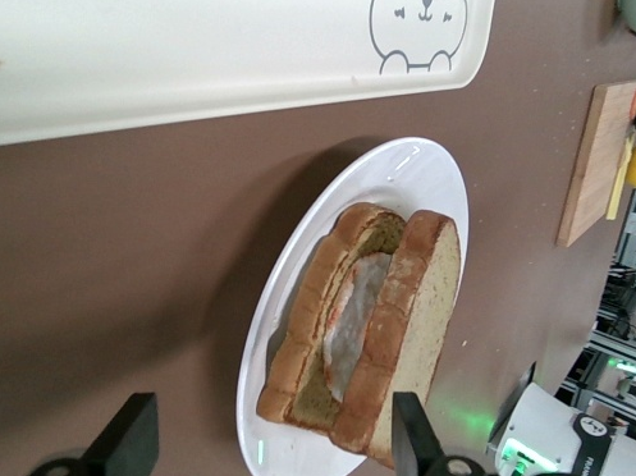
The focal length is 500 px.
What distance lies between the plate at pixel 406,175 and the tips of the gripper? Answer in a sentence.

The plate at pixel 406,175 is 17cm away.

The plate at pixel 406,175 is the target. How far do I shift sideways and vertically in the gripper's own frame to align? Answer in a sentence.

It's 7cm to the right and 8cm up in the gripper's frame.

